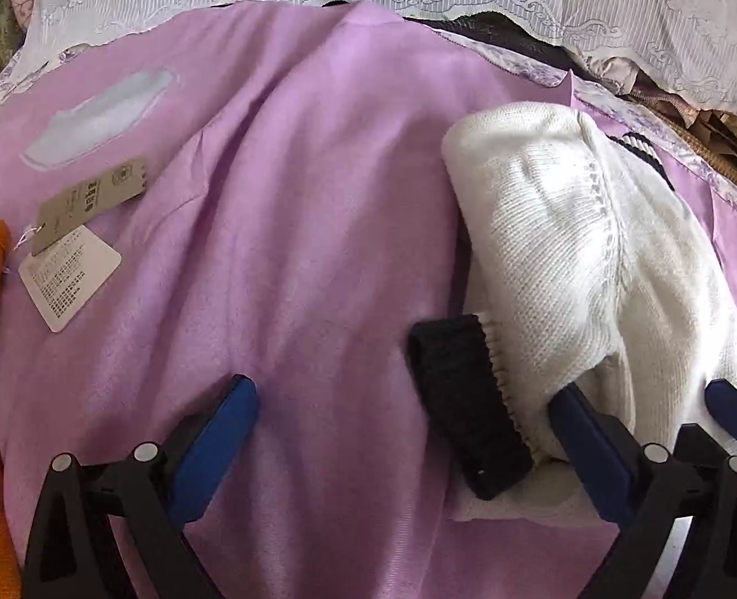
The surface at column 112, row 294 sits 4in from the camera.
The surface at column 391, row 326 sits 5in from the camera.
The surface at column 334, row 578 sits 3in from the camera.
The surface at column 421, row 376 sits 4in from the camera.
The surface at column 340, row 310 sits 5in from the camera.
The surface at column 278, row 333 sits 4in from the camera.
